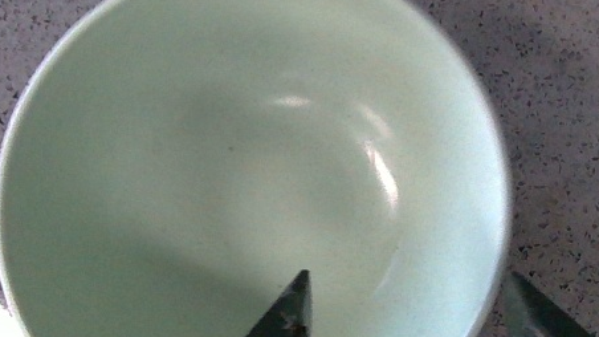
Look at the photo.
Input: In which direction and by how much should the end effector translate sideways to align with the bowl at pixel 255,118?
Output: left: 4.6 centimeters
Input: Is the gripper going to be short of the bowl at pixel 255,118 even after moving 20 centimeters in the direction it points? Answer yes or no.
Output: no
